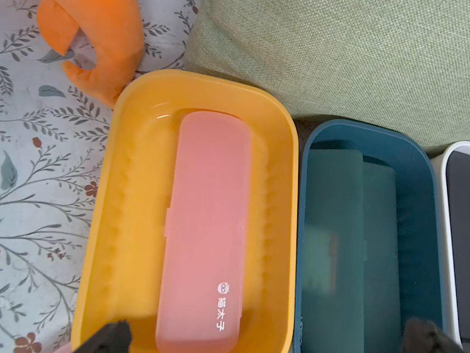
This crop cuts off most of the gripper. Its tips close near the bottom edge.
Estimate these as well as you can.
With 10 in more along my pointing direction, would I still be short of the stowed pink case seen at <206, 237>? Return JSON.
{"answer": false}
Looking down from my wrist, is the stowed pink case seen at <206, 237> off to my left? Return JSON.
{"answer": true}
